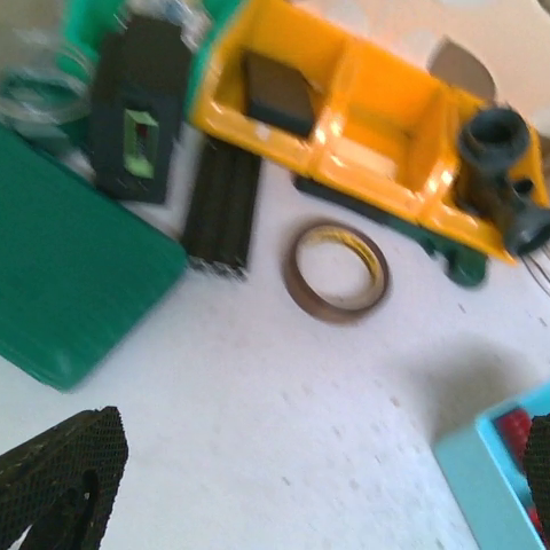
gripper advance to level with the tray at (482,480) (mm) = 153
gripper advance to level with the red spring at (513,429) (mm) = 215
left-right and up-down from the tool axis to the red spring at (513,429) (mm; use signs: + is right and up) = [155, -204]
